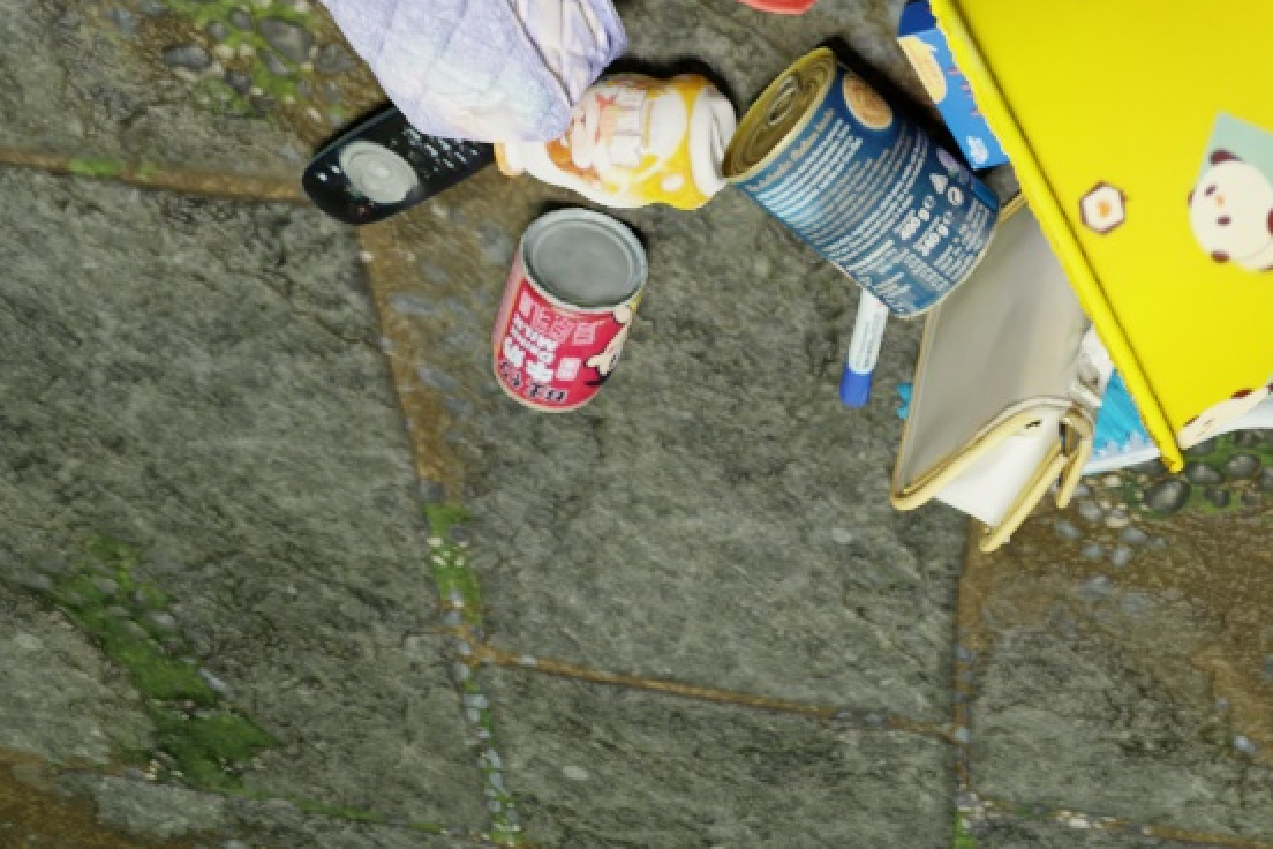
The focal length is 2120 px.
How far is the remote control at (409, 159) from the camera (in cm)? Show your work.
Opposite edges: (337, 220), (486, 144)
Physical size parallel to the image plane: about 8.3 cm
Apparent size = sqrt((486 - 337)^2 + (220 - 144)^2) = 167 px
Depth = focal length * physical size / apparent size = 2120 * 8.3 / 167 = 105.4 cm
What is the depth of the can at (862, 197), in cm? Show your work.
Opposite edges: (758, 95), (970, 272)
Physical size parallel to the image plane: about 12.6 cm
Apparent size = sqrt((970 - 758)^2 + (272 - 95)^2) = 276 px
Depth = focal length * physical size / apparent size = 2120 * 12.6 / 276 = 96.8 cm
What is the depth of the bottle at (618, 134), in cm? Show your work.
Opposite edges: (497, 146), (726, 152)
Physical size parallel to the image plane: about 10.7 cm
Apparent size = sqrt((726 - 497)^2 + (152 - 146)^2) = 229 px
Depth = focal length * physical size / apparent size = 2120 * 10.7 / 229 = 99.1 cm
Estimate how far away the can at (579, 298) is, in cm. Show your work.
Opposite edges: (600, 211), (534, 410)
Physical size parallel to the image plane: about 10.7 cm
Apparent size = sqrt((600 - 534)^2 + (410 - 211)^2) = 210 px
Depth = focal length * physical size / apparent size = 2120 * 10.7 / 210 = 108.0 cm
